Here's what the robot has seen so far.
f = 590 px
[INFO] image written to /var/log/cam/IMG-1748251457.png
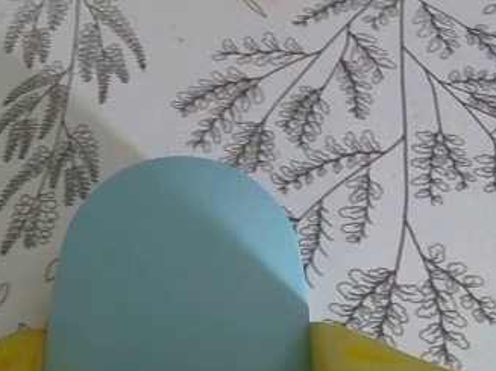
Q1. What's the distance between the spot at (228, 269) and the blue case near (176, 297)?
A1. I get 0.009 meters.

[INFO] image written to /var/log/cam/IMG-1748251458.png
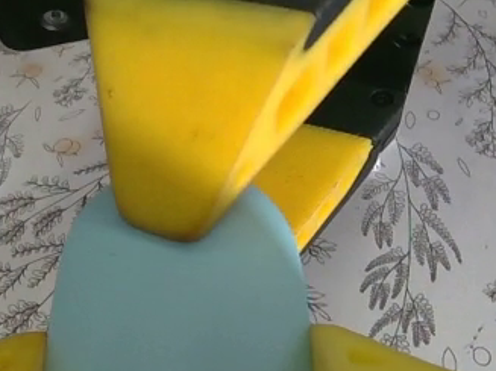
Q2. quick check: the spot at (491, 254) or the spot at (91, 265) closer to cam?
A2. the spot at (91, 265)

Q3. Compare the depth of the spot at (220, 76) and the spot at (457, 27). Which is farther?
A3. I think the spot at (457, 27).

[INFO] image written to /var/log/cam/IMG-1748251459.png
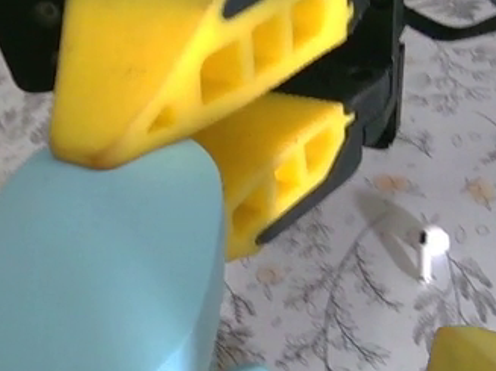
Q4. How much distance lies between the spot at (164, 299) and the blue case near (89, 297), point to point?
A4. Looks like 0.011 meters.

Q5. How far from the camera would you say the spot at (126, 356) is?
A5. 0.077 meters, roughly.

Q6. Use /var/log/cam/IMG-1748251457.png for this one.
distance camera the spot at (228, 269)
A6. Looks like 0.092 meters.

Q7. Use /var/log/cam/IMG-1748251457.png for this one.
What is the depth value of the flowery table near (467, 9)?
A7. Its depth is about 0.160 meters.

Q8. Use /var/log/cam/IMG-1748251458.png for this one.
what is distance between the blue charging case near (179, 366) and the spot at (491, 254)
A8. About 0.181 meters.

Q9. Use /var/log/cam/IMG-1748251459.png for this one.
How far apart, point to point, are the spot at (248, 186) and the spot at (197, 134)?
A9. Close to 0.022 meters.

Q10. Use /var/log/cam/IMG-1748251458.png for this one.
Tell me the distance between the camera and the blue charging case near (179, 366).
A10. The depth is 0.083 meters.

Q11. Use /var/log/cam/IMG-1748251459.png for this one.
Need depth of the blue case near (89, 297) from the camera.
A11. The camera is 0.083 meters from the blue case near (89, 297).

